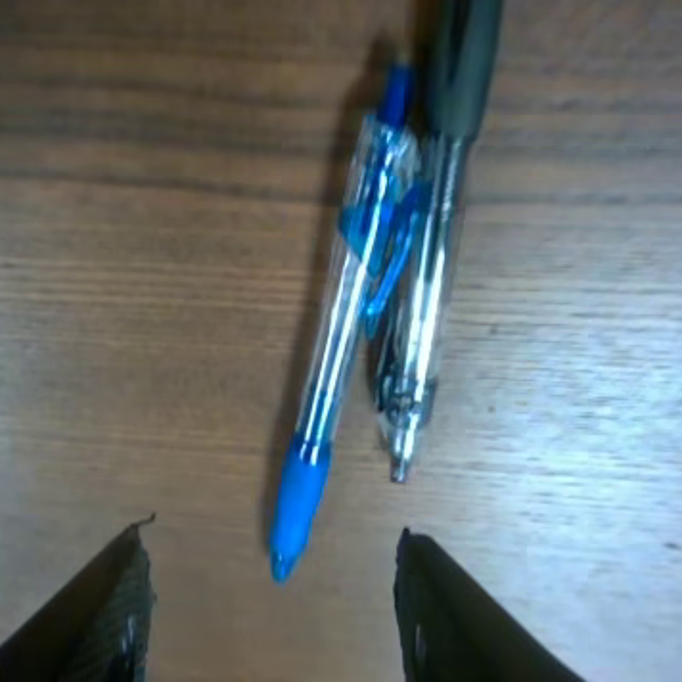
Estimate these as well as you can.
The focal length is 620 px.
In the image from the wrist camera, what shift lines the gripper up on the blue pen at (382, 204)?
a) left: 0.8 inches; down: 1.7 inches
b) right: 0.8 inches; down: 1.7 inches
c) right: 0.8 inches; up: 1.7 inches
d) left: 0.8 inches; up: 1.7 inches
Answer:
c
Along the gripper's pointing direction, would the blue pen lie beyond a 4 inches advance?
a) No
b) Yes
Answer:
a
